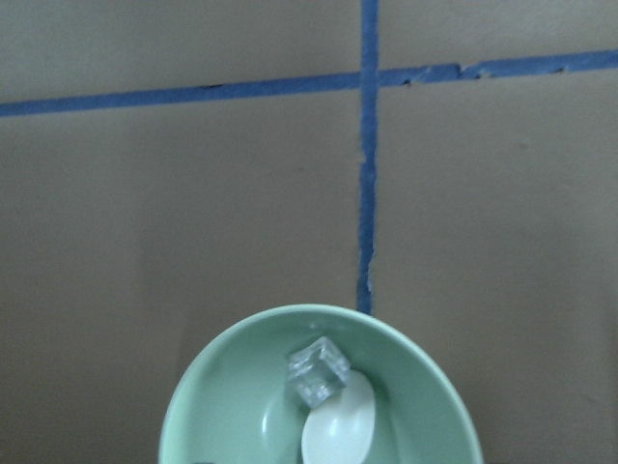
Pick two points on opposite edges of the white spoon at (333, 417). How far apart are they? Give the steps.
Real size ≈ 3.3 cm
Endpoints: (308, 417), (375, 417)
Apparent size = 375 - 308 = 67 px
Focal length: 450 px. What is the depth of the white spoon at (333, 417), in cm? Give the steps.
Distance = focal length × real size / apparent size = 450 × 3.3 / 67 = 22.2 cm
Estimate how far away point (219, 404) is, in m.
0.218
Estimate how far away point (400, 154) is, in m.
0.240
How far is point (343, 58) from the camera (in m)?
0.252
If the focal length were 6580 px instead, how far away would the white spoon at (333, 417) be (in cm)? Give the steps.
Distance = focal length × real size / apparent size = 6580 × 3.3 / 67 = 324.1 cm
